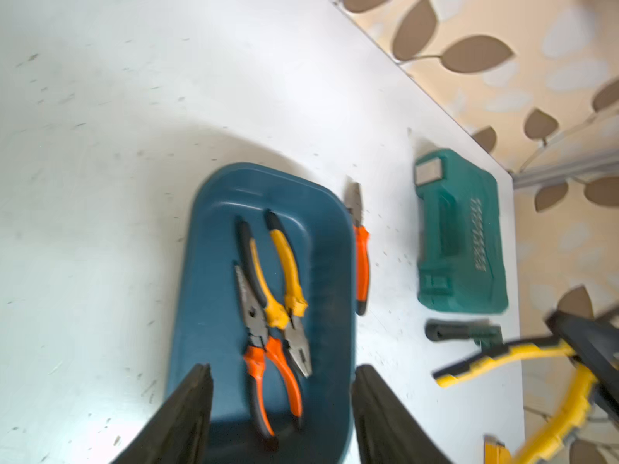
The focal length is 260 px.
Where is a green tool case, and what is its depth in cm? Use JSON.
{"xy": [460, 241], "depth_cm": 40.0}
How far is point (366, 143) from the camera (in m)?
0.396
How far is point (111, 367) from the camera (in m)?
0.201
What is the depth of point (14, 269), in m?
0.181
